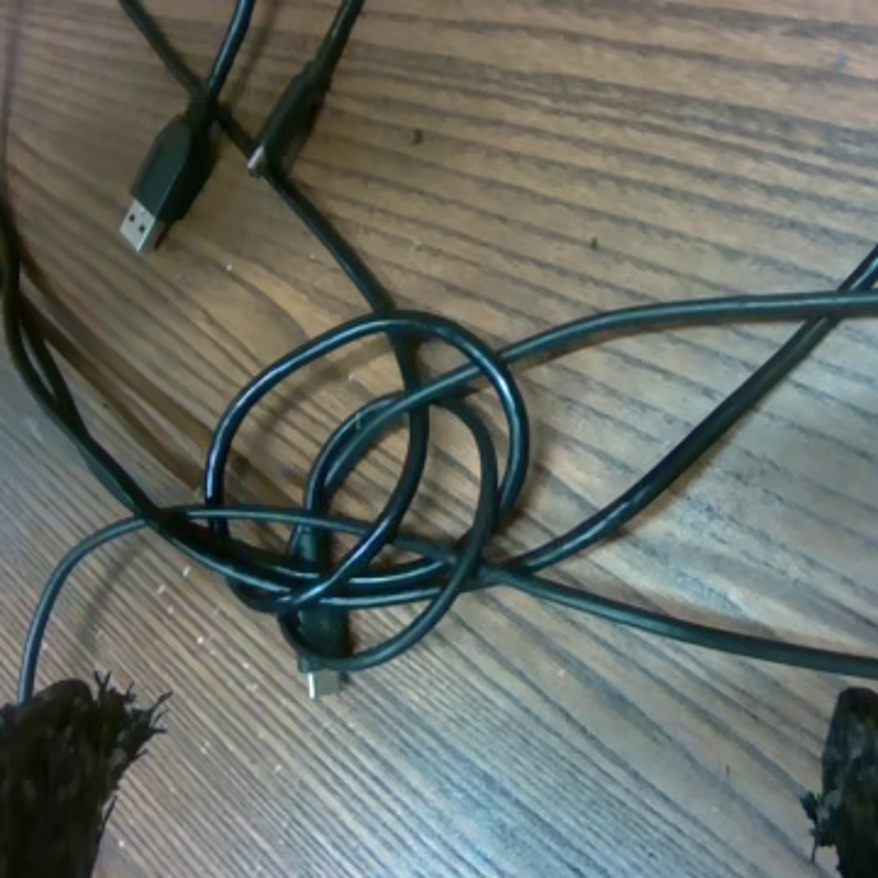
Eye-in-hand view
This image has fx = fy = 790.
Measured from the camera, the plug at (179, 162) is 22.9 centimetres away.
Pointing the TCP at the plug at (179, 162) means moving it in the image up.
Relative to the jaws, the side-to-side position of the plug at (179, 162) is 8.8 centimetres to the left.
